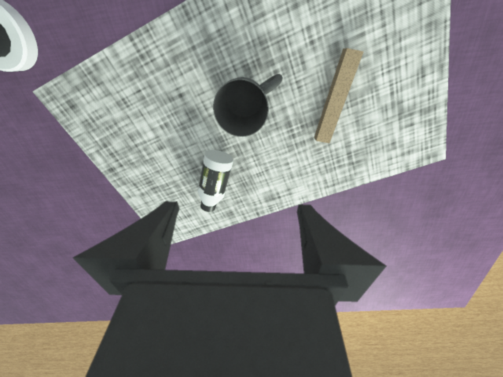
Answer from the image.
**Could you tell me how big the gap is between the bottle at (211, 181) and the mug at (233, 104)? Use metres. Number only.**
0.06

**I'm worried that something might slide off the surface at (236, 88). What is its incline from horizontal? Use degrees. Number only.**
1

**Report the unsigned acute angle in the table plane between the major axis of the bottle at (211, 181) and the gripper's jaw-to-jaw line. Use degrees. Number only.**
75

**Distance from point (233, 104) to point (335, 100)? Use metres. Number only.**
0.16

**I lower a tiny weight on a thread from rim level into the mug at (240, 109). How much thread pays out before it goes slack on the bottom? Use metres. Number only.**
0.08

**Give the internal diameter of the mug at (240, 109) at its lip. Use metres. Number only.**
0.07

